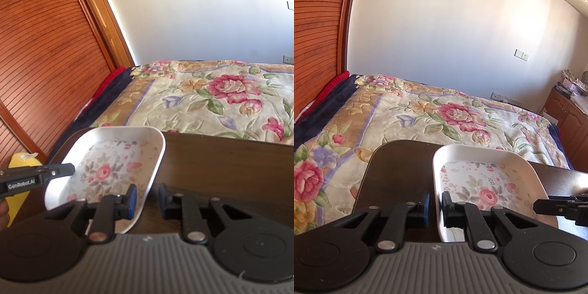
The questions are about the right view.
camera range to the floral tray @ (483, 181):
21 cm
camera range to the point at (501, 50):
154 cm
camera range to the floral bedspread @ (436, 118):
83 cm
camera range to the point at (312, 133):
46 cm
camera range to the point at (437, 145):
24 cm
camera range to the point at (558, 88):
165 cm
